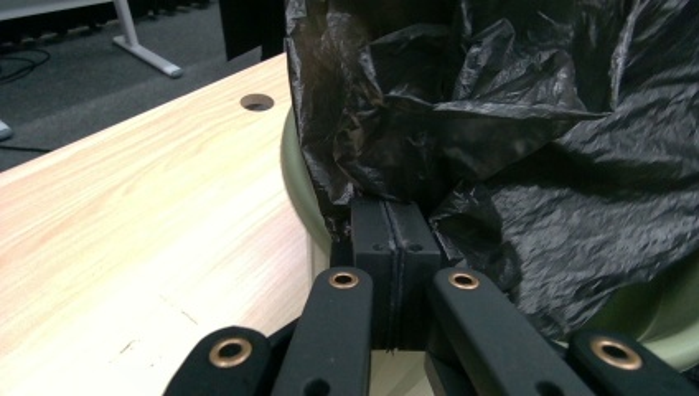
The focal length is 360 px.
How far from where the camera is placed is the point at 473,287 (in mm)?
69

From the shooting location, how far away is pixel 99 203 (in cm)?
36.6

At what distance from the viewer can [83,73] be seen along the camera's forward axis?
1.68 m

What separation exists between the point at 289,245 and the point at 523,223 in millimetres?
281

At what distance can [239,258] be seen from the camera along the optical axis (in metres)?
0.34

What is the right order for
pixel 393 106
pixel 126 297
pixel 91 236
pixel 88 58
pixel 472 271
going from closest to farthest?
pixel 472 271
pixel 393 106
pixel 126 297
pixel 91 236
pixel 88 58

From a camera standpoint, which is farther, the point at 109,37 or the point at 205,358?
the point at 109,37

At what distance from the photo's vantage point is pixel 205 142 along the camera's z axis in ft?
1.49

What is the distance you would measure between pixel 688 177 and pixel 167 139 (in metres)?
0.48

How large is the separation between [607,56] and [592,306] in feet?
0.23

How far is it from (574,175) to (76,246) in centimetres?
39.3

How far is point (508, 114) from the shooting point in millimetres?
92

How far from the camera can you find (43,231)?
1.099 feet

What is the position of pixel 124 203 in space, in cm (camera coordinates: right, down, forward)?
(-23.4, 0.6, 37.0)

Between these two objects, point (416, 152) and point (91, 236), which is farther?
point (91, 236)

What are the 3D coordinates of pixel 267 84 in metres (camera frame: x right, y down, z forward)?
(-0.131, -0.182, 0.574)

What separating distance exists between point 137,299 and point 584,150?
1.091ft

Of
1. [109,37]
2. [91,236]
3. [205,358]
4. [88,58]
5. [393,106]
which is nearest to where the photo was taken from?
[205,358]

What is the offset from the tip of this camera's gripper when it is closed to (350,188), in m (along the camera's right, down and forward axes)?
(-0.009, -0.010, 0.001)

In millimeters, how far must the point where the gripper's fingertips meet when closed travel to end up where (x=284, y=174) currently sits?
53

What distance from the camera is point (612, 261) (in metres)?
0.10

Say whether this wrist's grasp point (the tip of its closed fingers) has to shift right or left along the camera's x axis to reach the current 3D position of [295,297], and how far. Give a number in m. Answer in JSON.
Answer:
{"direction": "left", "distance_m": 0.058}

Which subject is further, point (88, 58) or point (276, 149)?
point (88, 58)

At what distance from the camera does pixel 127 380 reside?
0.845ft

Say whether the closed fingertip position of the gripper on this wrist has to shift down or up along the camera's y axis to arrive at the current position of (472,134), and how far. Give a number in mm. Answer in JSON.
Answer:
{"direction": "up", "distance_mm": 25}

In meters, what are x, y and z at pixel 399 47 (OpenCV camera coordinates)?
(0.014, -0.042, 0.099)

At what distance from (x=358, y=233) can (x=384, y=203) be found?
2.1cm
